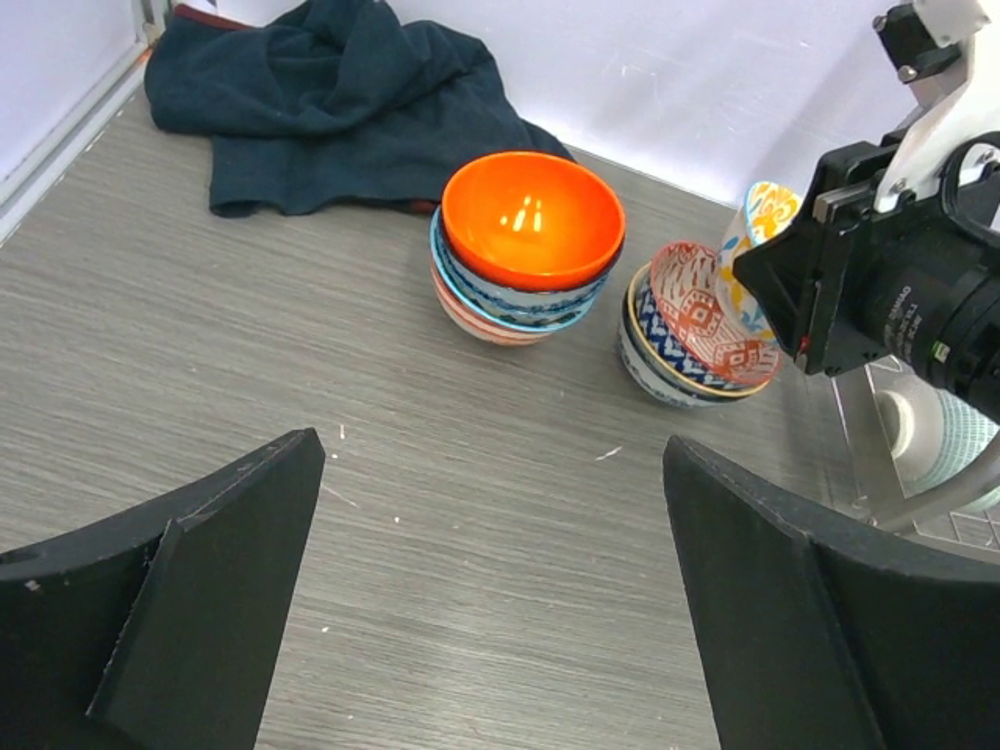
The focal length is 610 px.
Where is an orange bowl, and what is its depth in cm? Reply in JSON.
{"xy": [533, 219], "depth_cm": 40.1}
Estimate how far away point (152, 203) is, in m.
0.437
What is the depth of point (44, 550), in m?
0.076
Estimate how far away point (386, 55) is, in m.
0.471
